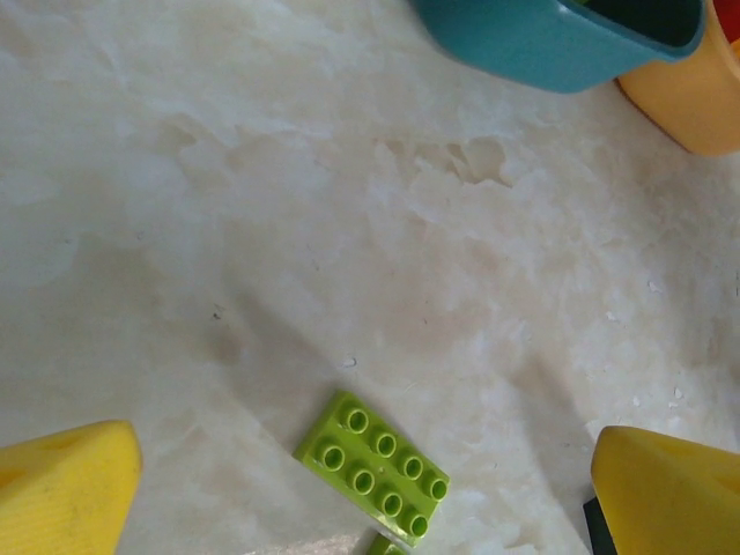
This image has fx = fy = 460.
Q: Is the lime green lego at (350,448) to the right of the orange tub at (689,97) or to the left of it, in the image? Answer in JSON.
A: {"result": "left"}
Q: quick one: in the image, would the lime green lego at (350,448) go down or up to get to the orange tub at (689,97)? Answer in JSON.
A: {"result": "up"}
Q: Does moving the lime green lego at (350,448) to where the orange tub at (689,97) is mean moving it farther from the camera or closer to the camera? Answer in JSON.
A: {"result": "farther"}
